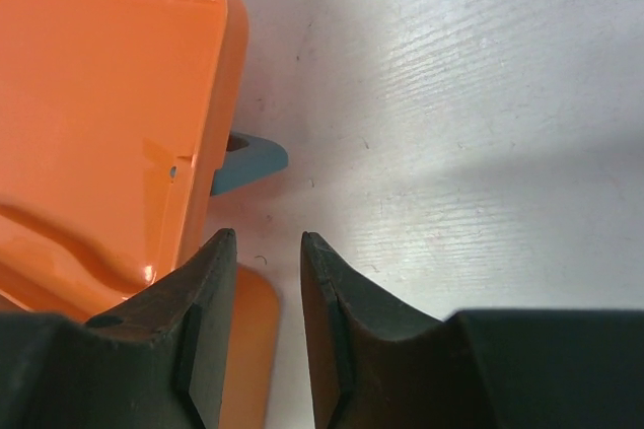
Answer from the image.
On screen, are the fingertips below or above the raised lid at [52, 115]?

Below.

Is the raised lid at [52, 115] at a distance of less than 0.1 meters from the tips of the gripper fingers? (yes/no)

No.

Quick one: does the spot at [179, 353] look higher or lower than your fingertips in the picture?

Lower.

